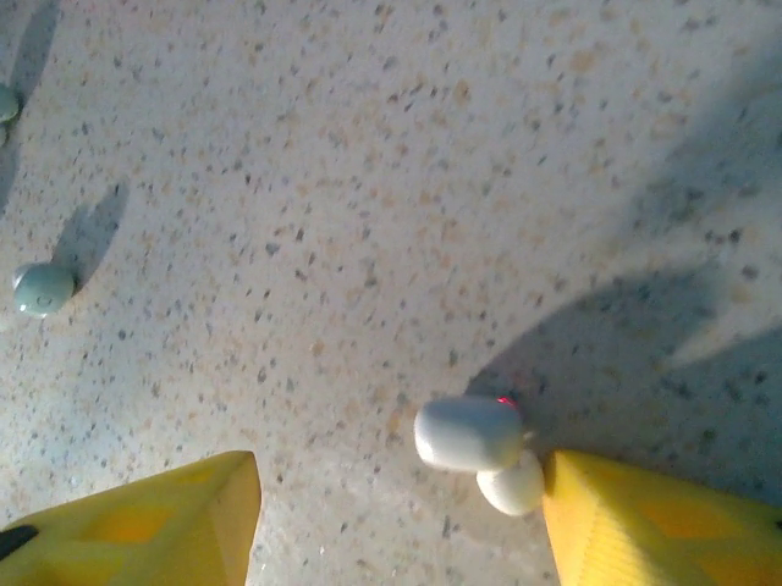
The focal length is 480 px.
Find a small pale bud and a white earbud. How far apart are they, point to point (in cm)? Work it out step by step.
Small pale bud: at (43, 288), depth ≈ 16.2 cm
White earbud: at (471, 434), depth ≈ 8.7 cm
Offset in the image plane ≈ 13.7 cm
Depth offset = 16.2 - 8.7 = 7.5 cm
Straight-line distance = √(offset in the image plane² + depth offset²) = √(13.7² + 7.5²) = 15.6 cm
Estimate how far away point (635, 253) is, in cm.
8.6
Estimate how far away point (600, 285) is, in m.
0.089
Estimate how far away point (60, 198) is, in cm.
17.5
